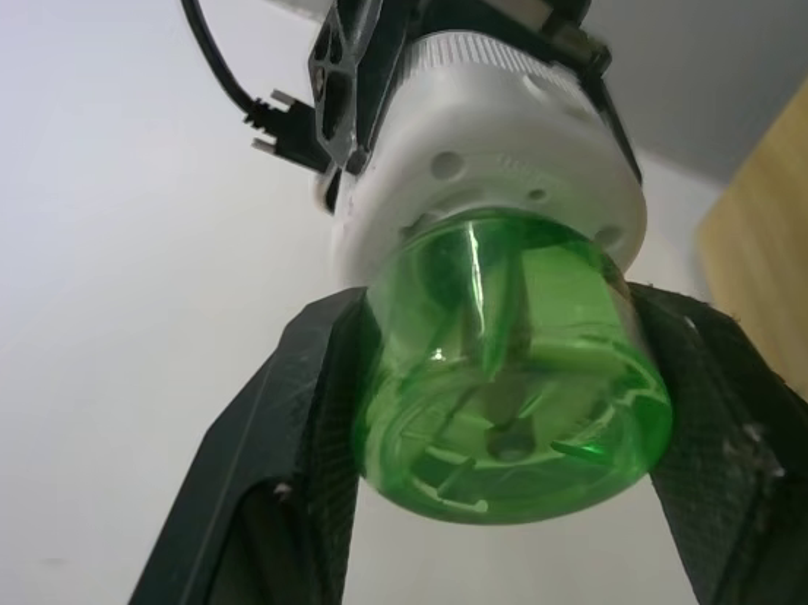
Hey, how wide's the green translucent liquid bottle, in centimetres? Number only. Answer: 3.5
What is the depth value of the green translucent liquid bottle, in centimetres? Number only. Answer: 7.3
